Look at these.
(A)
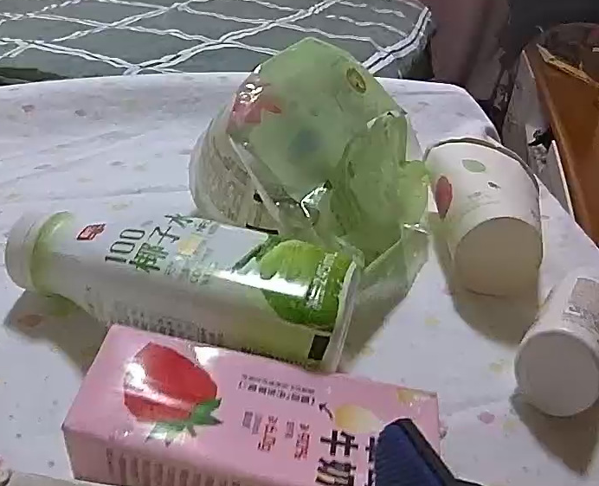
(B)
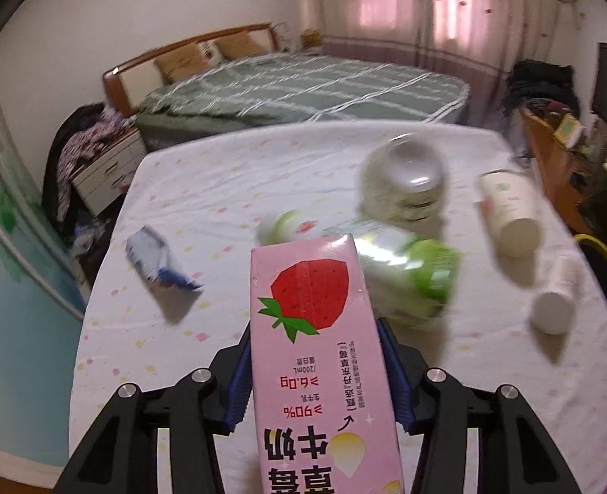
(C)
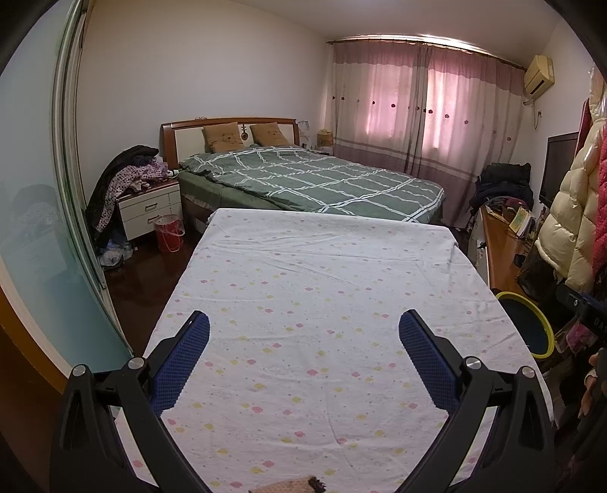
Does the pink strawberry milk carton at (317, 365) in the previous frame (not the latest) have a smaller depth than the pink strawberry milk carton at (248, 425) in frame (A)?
yes
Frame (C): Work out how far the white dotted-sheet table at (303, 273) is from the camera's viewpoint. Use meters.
0.40 metres
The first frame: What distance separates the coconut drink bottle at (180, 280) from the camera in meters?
0.19 metres
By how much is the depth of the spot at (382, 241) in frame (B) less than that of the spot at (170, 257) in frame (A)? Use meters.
0.04 metres
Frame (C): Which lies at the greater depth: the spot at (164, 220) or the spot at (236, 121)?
the spot at (236, 121)
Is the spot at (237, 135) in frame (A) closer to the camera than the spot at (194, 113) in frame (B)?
yes
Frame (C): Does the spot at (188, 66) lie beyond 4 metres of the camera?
no
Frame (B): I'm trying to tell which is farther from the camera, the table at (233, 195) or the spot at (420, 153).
the table at (233, 195)
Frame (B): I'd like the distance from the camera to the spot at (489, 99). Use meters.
1.85 metres
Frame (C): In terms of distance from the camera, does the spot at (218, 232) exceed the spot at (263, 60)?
no
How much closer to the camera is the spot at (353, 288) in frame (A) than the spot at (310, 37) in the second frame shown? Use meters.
2.39 metres
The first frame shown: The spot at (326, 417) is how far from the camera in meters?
0.17 metres
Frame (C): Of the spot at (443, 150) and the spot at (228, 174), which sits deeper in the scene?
the spot at (443, 150)
